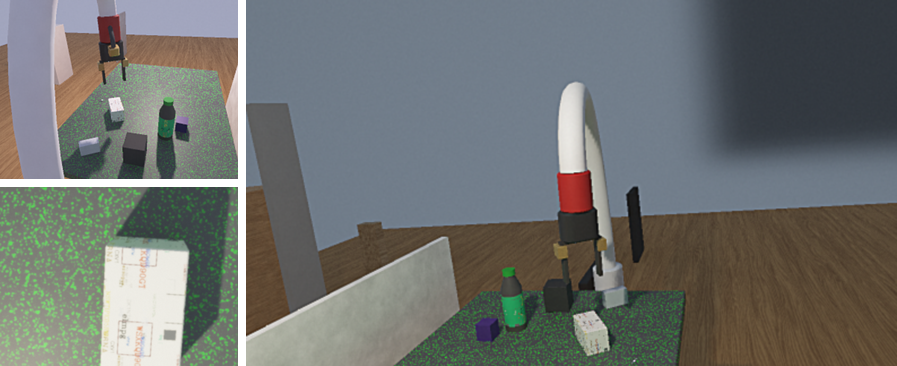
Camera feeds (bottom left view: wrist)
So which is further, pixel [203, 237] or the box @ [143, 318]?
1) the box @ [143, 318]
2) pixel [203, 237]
2
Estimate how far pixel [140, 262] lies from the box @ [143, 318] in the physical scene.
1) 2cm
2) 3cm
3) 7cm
2
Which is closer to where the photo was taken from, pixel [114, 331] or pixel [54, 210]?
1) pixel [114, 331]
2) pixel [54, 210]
1
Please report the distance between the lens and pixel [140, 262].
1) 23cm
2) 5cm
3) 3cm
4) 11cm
1
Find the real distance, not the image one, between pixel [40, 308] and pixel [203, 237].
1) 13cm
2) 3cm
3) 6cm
1
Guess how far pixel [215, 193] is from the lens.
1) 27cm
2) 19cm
1
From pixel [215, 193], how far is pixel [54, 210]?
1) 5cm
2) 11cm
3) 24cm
2
